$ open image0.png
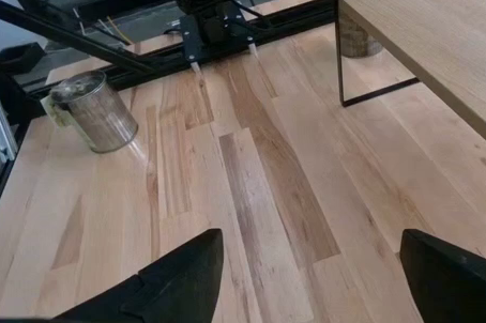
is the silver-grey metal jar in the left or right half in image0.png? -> left
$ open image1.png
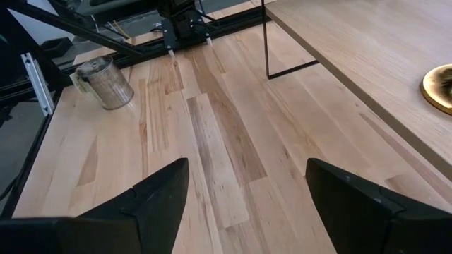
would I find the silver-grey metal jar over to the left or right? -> left
